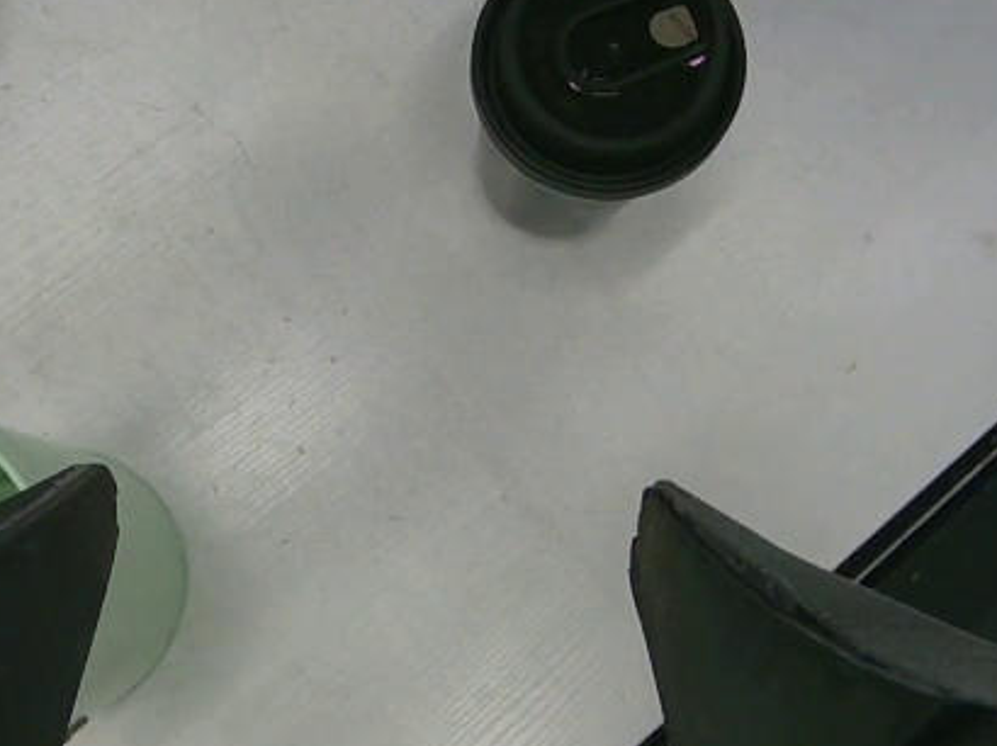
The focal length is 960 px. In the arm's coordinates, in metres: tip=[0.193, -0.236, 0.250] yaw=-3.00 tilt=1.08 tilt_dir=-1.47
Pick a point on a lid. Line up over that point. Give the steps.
Lid: pixel (611, 40)
Spot straight below the gripper: (357, 541)
Error right in the image ≈ 0.076 m
Error up in the image ≈ 0.153 m
Image right, in the arm's axes = (cos(yaw), sin(yaw)) = (cos(-3.00), sin(-3.00)) = (-0.990, -0.141)
Image up, in the arm's axes = (-sin(yaw), cos(yaw)) = (0.141, -0.990)
Move = error right × image right + error up × image up = 0.076 × (-0.990, -0.141) + 0.153 × (0.141, -0.990) = (-0.054, -0.162) m
Goal = tip + move = (0.193, -0.236) + (-0.054, -0.162) = (0.139, -0.398) m
Distance to move = √((-0.054)² + (-0.162)²) = 0.171 m
Already lined up (within 0.02 m)? 0.171 ≥ 0.02, so no
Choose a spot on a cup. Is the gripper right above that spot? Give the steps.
Cup: pixel (147, 581)
Spot straight below the gripper: (357, 541)
Error right in the image ≈ -0.072 m
Error up in the image ≈ -0.015 m
Image right, in the arm's axes = (cos(yaw), sin(yaw)) = (cos(-3.00), sin(-3.00)) = (-0.990, -0.141)
Image up, in the arm's axes = (-sin(yaw), cos(yaw)) = (0.141, -0.990)
Move = error right × image right + error up × image up = -0.072 × (-0.990, -0.141) + (-0.015) × (0.141, -0.990) = (0.069, 0.025) m
Goal = tip + move = (0.193, -0.236) + (0.069, 0.025) = (0.262, -0.211) m
Distance to move = √(0.069² + 0.025²) = 0.073 m
Lined up (within 0.02 m)? 0.073 ≥ 0.02, so no
